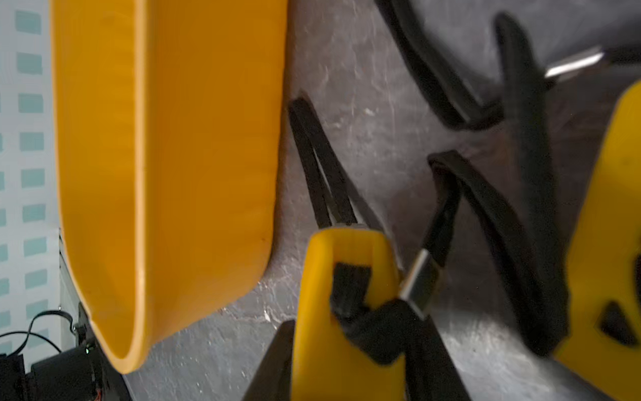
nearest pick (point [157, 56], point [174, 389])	point [157, 56]
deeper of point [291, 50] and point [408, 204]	point [291, 50]
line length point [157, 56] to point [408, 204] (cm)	10
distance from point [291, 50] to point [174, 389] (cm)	29
